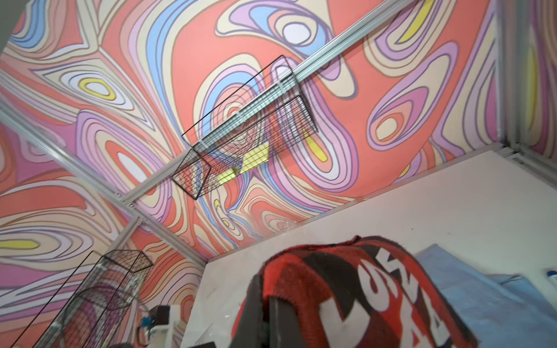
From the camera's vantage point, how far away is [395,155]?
61.9 cm

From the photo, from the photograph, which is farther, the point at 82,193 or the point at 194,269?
the point at 194,269

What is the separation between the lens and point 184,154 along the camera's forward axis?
2.088 feet

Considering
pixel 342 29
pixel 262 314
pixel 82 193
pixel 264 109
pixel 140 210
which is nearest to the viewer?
pixel 262 314

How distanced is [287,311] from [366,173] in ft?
2.23

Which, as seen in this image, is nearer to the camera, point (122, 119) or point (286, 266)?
point (286, 266)

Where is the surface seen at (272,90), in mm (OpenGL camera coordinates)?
(8, 201, -505)

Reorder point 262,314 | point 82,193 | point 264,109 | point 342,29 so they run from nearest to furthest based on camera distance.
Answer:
point 262,314
point 342,29
point 264,109
point 82,193

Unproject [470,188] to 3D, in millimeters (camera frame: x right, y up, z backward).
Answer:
(525, -35, -507)

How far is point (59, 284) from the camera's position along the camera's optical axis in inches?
22.41

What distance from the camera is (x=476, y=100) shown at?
0.51m

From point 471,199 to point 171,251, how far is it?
42.53 inches

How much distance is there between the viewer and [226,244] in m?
0.94

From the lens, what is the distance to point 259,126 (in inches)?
24.30

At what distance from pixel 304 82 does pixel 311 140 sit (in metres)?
0.17

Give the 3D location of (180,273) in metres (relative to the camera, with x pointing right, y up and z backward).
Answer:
(-0.407, -0.422, -0.892)

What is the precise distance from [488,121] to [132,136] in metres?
1.09

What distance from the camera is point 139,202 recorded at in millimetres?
827

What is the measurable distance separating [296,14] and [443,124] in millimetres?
494

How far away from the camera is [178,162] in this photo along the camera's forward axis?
65.9cm

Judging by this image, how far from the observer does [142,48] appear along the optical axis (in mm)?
529

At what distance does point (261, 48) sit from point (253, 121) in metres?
0.18

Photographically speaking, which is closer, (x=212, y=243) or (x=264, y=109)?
(x=264, y=109)
